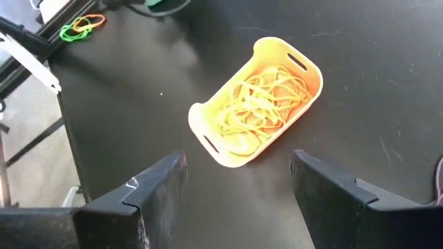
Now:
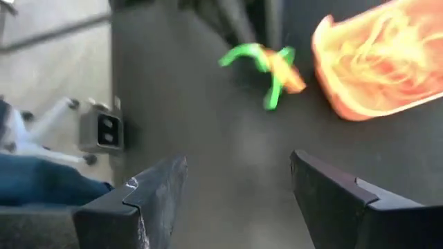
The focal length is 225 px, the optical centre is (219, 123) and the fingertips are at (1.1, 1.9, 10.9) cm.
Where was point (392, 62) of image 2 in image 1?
[254, 112]
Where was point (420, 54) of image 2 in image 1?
[270, 102]
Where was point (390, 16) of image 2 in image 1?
[237, 84]
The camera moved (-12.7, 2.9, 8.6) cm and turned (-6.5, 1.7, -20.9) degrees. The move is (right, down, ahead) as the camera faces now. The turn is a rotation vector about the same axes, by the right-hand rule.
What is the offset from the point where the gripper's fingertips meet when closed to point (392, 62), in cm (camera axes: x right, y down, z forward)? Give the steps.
Match in image 1: (254, 112)
Lens distortion: small
With the camera's turn undone = (254, 112) rotated by (6.5, -1.7, 20.9) degrees = (254, 99)
Parallax in x = 254 - 392 = -138 px
Pixels from centre = 254 - 219 = 35 px
Depth = (focal length * move right - pixels from centre * move ahead) / parallax = (225 * (-12.7) - 35 * 8.6) / (-138) = (-2857.5 - 301) / (-138) = -3158.5 / (-138) = 22.9 cm
Right of the camera ~ 17.9 cm
Down from the camera ~ -6.3 cm
Offset = (right, down, depth) - fingertips = (17.9, -6.3, 22.9) - (1.1, 1.9, 10.9) = (16.8, -8.2, 12.0) cm
Would closing now pinch that exact spot? no
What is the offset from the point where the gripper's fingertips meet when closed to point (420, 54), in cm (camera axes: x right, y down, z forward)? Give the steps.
Match in image 1: (270, 102)
Lens distortion: small
With the camera's turn undone = (270, 102) rotated by (6.5, -1.7, 20.9) degrees = (273, 95)
Parallax in x = 273 - 420 = -147 px
Pixels from centre = 273 - 219 = 54 px
Depth = (focal length * move right - pixels from centre * move ahead) / parallax = (225 * (-12.7) - 54 * 8.6) / (-147) = (-2857.5 - 464.4) / (-147) = -3321.9 / (-147) = 22.6 cm
Right of the camera ~ 20.5 cm
Down from the camera ~ -7.0 cm
Offset = (right, down, depth) - fingertips = (20.5, -7.0, 22.6) - (1.1, 1.9, 10.9) = (19.4, -8.9, 11.7) cm
Would closing now pinch that exact spot? no
